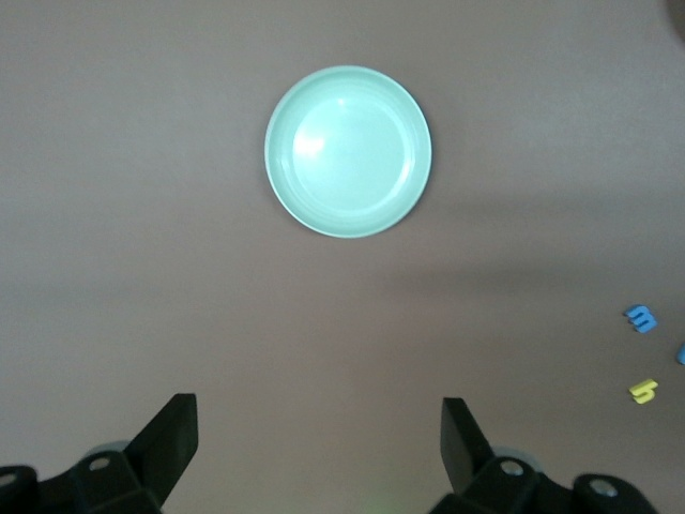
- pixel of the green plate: [348, 150]
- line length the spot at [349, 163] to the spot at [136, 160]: 27.4 cm
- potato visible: No
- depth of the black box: Black box not visible
